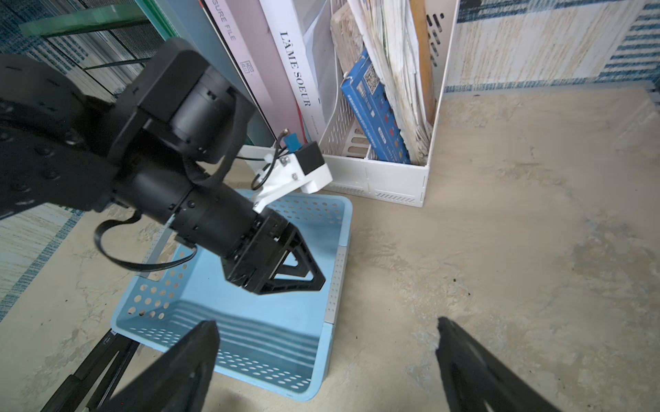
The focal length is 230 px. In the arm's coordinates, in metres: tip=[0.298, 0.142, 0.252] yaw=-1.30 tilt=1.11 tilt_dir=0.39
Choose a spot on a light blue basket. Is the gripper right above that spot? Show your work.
Light blue basket: pixel (276, 329)
Going straight down, the gripper lands at: (371, 368)
Offset right in the picture ≈ -0.130 m
Offset up in the picture ≈ 0.043 m
Picture right, in the arm's axes = (cos(yaw), sin(yaw)) = (cos(-1.30), sin(-1.30)) = (0.267, -0.964)
Picture up, in the arm's axes = (-sin(yaw), cos(yaw)) = (0.964, 0.267)
Move = offset right * picture right + offset up * picture up = -0.130 * (0.267, -0.964) + 0.043 * (0.964, 0.267) = (0.007, 0.137) m
New position = tip + move = (0.298, 0.142) + (0.007, 0.137) = (0.305, 0.279) m
Length of the move = sqrt(0.007^2 + 0.137^2) = 0.137 m
Lined up (within 0.02 m)? 0.137 >= 0.02, so no
